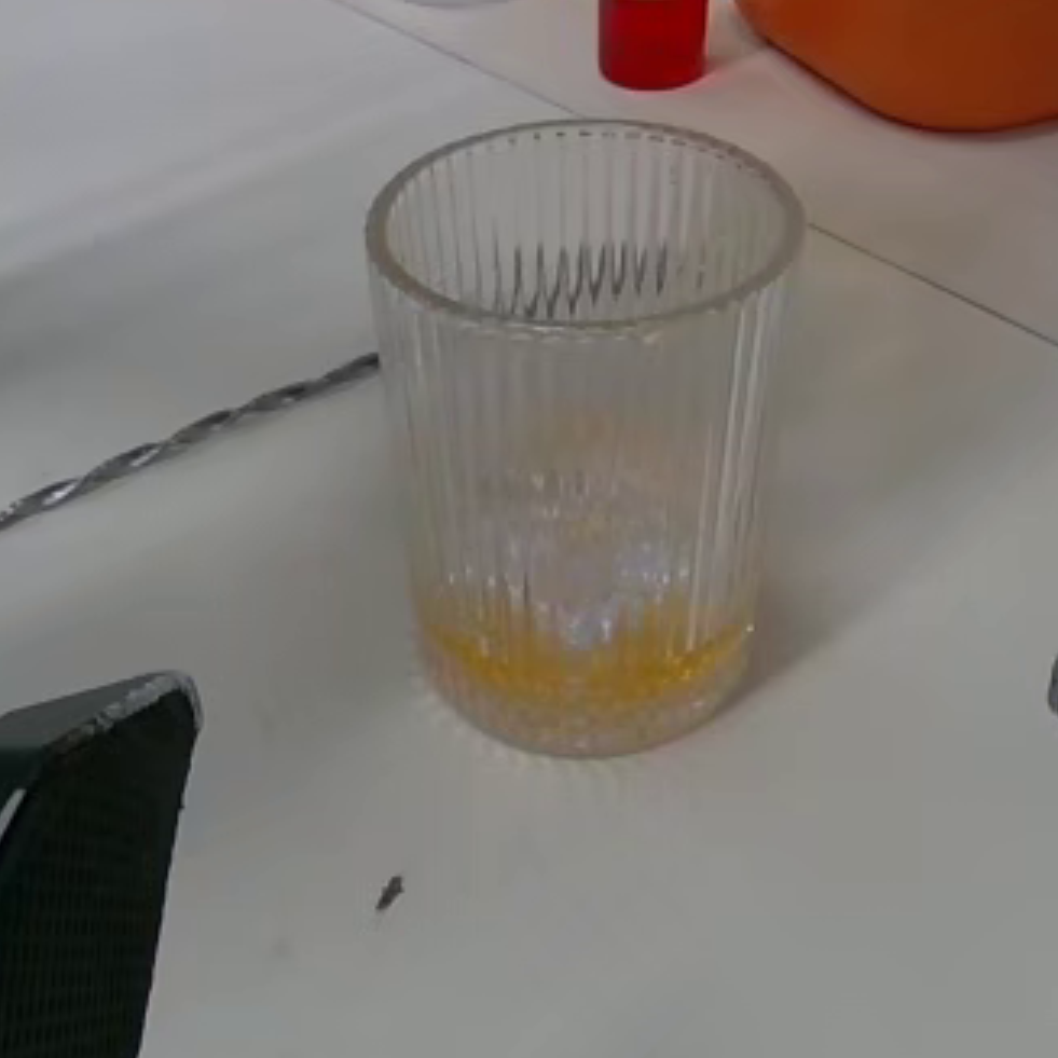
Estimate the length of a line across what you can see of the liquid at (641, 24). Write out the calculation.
Physical size ≈ 3.6 cm
Edges: (600, 24), (706, 24)
Size in the image = 706 - 600 = 106 px
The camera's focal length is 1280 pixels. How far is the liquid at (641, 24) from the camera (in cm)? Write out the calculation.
Distance from the camera = focal length · physical size / size in the image = 1280 · 3.6 / 106 = 43.5 cm
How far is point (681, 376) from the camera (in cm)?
18.2
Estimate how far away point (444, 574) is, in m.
0.224
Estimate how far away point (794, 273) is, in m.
0.186
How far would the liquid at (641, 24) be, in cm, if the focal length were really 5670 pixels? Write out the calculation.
Distance from the camera = focal length · physical size / size in the image = 5670 · 3.6 / 106 = 192.6 cm
